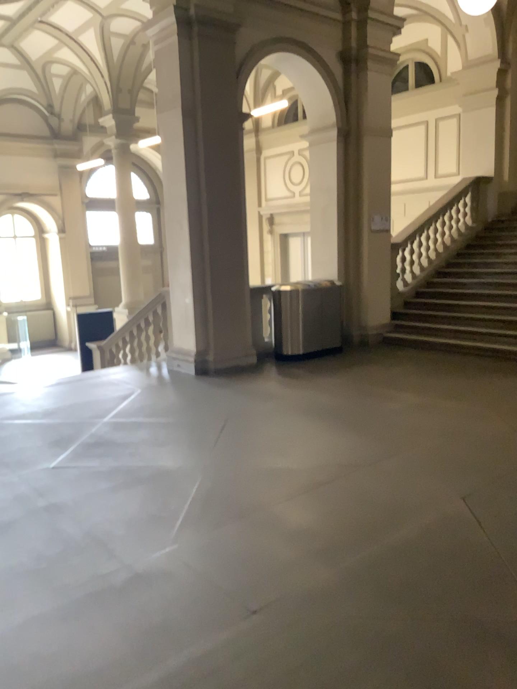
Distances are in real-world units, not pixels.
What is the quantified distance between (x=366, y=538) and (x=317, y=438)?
1.57 meters

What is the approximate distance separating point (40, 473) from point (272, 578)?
210 centimetres

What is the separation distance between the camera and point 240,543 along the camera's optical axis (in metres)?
3.04

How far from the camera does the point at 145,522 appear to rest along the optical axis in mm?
3307

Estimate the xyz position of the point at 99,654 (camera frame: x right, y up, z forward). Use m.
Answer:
(-0.61, -1.23, 2.23)

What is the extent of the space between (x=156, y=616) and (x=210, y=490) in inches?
50.5

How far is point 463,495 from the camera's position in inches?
137

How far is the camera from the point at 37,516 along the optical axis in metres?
3.43

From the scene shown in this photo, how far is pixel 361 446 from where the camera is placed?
4363 millimetres

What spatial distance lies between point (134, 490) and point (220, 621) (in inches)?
59.3

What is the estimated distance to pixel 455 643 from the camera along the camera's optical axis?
223 cm

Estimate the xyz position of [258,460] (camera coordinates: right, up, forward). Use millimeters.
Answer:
(8, -897, 4199)

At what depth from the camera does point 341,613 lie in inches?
95.7

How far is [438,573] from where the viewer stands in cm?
270

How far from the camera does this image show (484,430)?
15.0 ft

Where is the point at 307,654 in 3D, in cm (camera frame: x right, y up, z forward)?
(19, -121, 220)
